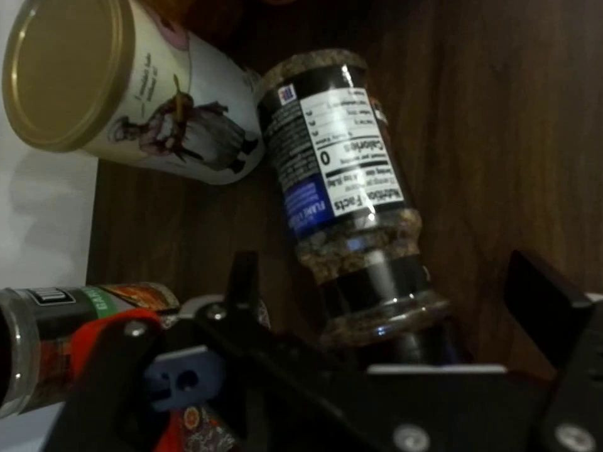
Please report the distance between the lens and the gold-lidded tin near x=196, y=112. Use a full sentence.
From the viewpoint of this photo, the gold-lidded tin near x=196, y=112 is 0.190 metres away.
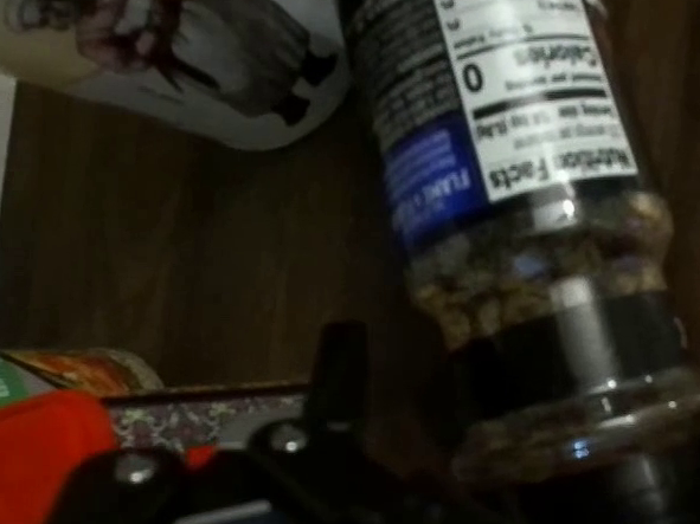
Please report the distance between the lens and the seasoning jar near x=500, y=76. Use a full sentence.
From the viewpoint of this photo, the seasoning jar near x=500, y=76 is 0.147 metres away.
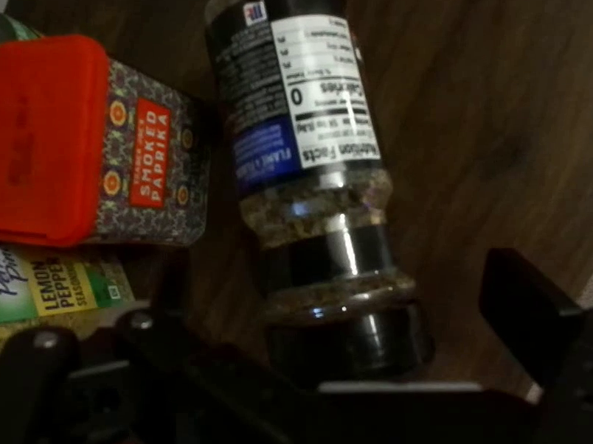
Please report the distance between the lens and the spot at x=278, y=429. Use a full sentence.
From the viewpoint of this photo, the spot at x=278, y=429 is 0.078 metres away.
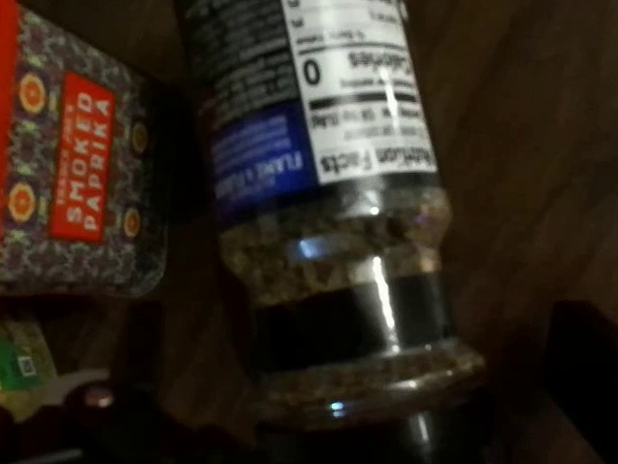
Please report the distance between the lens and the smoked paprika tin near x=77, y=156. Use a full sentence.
From the viewpoint of this photo, the smoked paprika tin near x=77, y=156 is 0.155 metres away.
